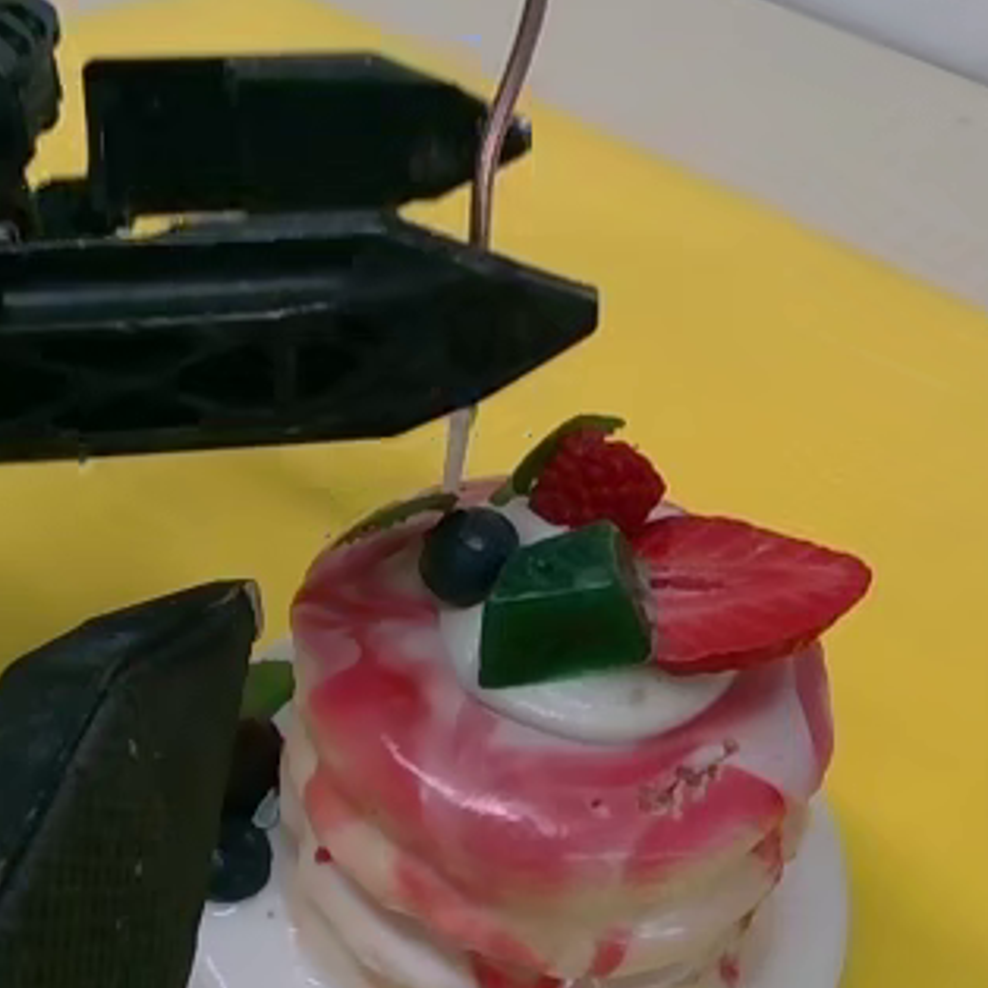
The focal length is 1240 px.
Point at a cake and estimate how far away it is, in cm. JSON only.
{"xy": [558, 725], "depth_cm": 16.4}
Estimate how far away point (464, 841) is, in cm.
15.9
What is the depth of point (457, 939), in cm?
16.7
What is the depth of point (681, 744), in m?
0.167
